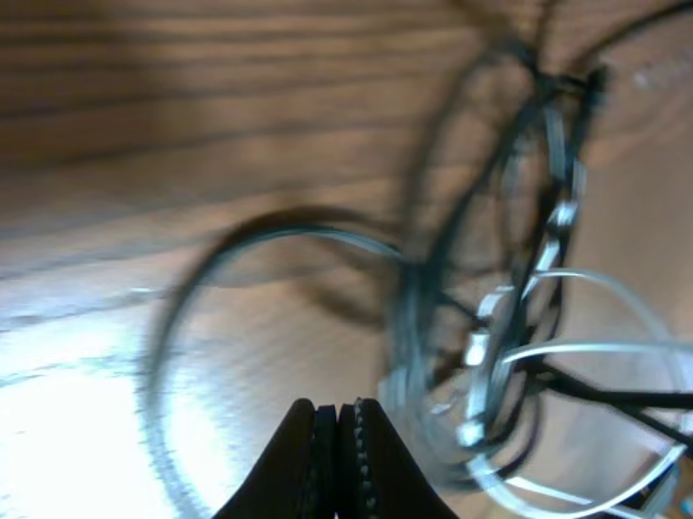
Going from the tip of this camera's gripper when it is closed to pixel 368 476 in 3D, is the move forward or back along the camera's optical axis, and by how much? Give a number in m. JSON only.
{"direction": "back", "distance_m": 0.030}

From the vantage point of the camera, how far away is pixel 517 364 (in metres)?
0.27

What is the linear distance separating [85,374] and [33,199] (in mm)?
48

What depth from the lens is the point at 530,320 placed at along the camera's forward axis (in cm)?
26.7

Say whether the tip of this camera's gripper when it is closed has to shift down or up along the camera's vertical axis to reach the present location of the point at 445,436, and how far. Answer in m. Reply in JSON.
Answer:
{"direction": "down", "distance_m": 0.058}

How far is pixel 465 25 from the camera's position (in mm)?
179

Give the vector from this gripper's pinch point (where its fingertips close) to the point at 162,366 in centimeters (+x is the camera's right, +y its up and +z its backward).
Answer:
(-5.2, 0.2, -4.3)

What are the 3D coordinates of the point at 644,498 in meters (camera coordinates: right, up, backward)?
(0.328, -0.263, -0.517)

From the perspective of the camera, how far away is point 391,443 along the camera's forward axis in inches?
2.91

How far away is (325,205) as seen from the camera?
160 millimetres

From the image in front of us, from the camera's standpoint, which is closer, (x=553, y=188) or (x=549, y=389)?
(x=553, y=188)

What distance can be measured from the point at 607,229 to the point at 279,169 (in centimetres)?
24.5

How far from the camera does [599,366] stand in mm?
357

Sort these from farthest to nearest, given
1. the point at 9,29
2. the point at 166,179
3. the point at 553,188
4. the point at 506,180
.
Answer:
the point at 553,188, the point at 506,180, the point at 166,179, the point at 9,29

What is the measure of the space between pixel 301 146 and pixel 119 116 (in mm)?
54

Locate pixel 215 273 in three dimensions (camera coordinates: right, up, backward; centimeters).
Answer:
(-4.0, -0.4, -14.1)

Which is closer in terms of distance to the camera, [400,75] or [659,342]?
[400,75]

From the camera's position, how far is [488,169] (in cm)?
20.9

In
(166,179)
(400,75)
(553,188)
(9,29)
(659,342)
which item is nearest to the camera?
(9,29)

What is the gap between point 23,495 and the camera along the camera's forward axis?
123 millimetres

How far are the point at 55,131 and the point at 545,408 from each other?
0.32 meters

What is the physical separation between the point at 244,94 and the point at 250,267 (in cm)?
5.2

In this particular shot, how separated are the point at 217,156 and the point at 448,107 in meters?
0.10

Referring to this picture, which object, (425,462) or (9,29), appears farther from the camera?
(425,462)

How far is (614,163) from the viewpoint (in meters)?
0.28

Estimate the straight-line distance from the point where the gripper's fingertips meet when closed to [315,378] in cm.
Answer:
8.4

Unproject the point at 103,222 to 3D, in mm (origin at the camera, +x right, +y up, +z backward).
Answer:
(-62, 9, -118)
